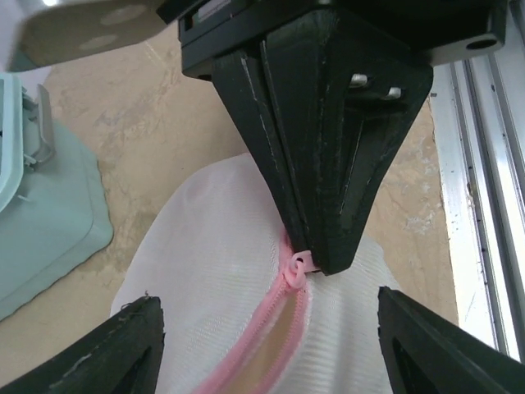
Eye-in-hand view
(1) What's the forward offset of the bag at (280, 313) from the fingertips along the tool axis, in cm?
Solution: 1.1 centimeters
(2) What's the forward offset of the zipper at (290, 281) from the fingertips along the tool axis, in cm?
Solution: 1.4 centimeters
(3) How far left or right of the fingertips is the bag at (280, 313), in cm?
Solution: right: 0.4 centimeters
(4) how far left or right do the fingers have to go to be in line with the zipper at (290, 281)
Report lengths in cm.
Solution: right: 0.8 centimeters
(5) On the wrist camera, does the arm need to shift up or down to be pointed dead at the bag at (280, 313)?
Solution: down
